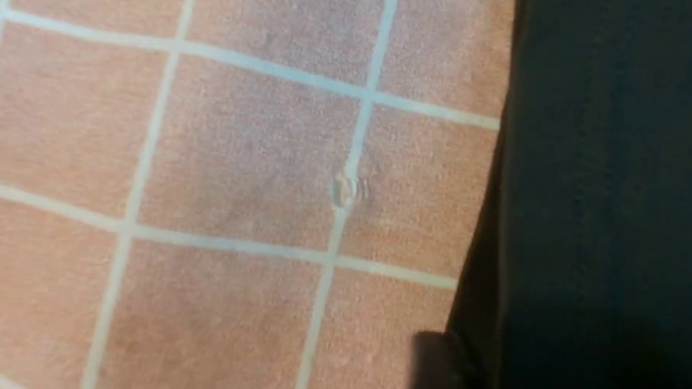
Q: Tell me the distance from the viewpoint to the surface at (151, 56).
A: Estimated at 15.6cm.
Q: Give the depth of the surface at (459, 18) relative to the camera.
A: It's roughly 16.4cm from the lens.
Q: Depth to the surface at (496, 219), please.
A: 16.0cm or so.
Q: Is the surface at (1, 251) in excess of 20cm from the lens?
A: No.
